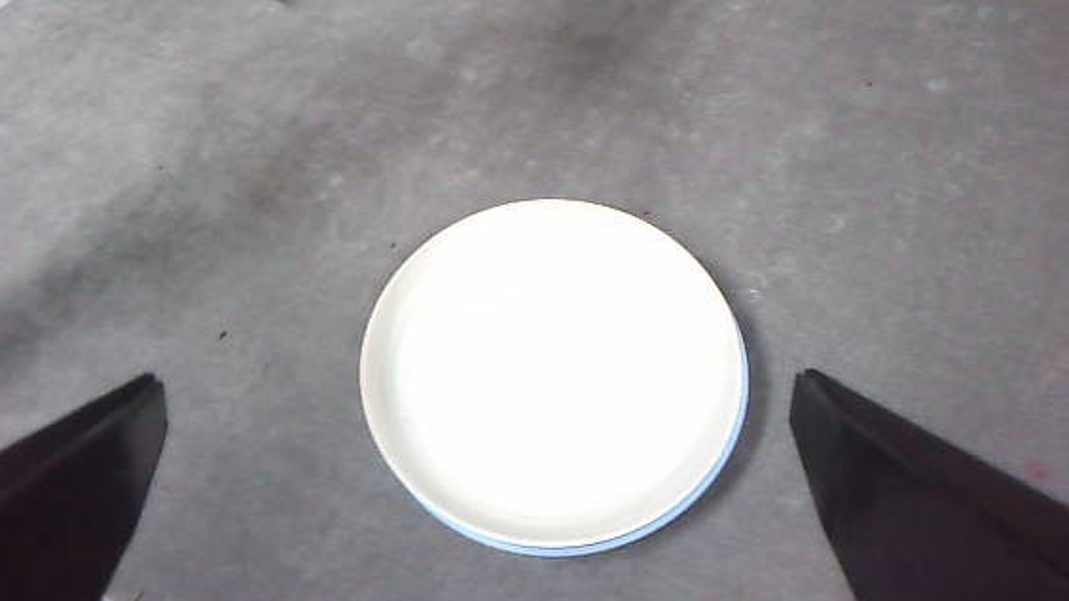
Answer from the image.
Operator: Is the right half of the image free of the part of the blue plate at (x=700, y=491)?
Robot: No.
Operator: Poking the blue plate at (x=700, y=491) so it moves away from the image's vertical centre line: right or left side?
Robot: Left.
